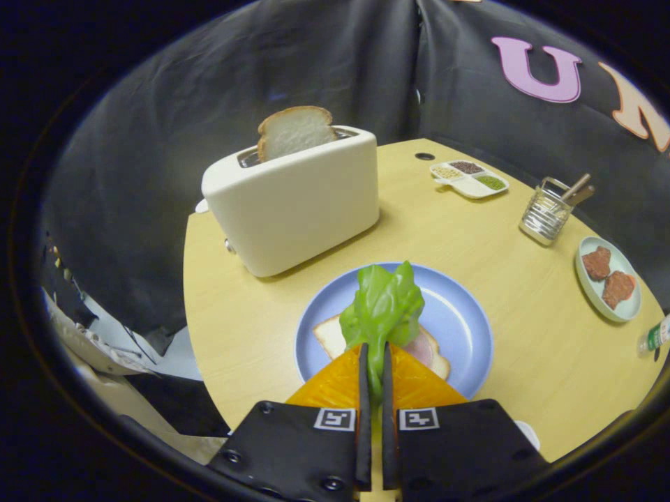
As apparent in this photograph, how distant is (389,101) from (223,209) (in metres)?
0.78

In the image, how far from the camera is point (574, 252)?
24.4 cm

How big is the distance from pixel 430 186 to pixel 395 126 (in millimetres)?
486

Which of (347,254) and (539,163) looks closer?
(347,254)

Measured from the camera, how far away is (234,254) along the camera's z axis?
0.37 meters

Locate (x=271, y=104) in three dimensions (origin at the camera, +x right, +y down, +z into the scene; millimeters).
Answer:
(-229, -515, 553)

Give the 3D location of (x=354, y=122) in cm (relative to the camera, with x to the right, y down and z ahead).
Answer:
(4.5, -53.1, 70.1)

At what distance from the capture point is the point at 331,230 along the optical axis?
0.31 m

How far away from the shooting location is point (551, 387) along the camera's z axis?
124 mm

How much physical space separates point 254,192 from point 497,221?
39.1 cm

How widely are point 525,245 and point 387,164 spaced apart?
398mm

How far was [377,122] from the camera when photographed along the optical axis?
715mm

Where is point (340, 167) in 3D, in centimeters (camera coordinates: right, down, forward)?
(0.3, -10.8, 24.5)

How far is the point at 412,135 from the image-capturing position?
78.5 cm

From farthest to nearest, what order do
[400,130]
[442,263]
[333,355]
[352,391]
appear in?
[400,130], [442,263], [333,355], [352,391]

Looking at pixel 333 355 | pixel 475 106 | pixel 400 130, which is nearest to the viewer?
pixel 333 355

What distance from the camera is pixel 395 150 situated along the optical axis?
2.006 ft

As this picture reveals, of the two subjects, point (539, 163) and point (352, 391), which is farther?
point (539, 163)

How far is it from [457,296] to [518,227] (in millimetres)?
240

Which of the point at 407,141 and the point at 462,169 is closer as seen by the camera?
the point at 462,169

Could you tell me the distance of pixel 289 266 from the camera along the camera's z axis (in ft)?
1.02

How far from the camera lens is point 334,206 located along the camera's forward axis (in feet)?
0.92

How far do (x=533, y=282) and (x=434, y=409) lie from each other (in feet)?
1.01
